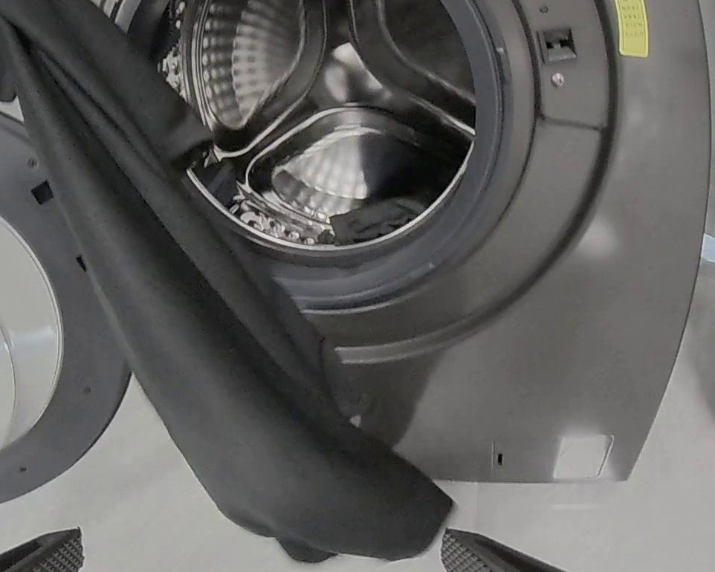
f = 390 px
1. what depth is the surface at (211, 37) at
Approx. 20.1 in.
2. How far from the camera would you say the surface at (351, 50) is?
Approx. 18.8 in.
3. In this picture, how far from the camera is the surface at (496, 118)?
Approx. 9.5 in.
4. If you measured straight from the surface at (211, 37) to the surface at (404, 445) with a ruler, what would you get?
Approx. 24.9 in.
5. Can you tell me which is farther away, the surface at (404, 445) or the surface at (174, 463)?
The surface at (174, 463).
